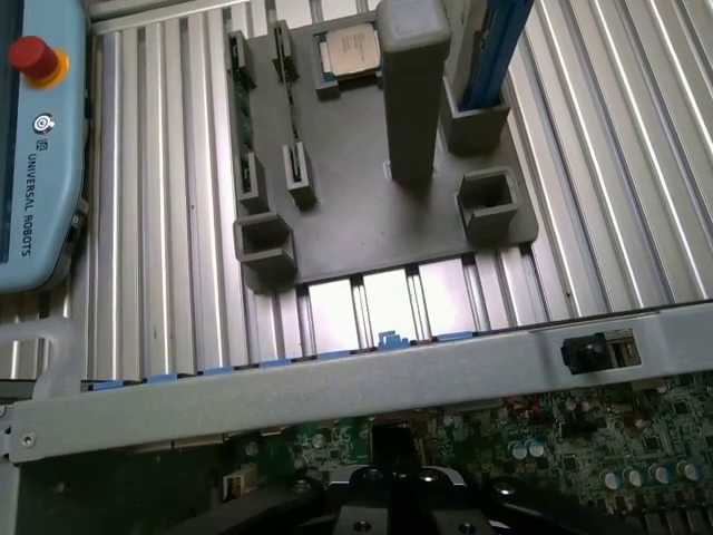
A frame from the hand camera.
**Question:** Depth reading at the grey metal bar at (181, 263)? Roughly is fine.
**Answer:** About 0.33 m

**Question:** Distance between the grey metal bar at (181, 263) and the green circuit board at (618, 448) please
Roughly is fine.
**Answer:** About 0.31 m

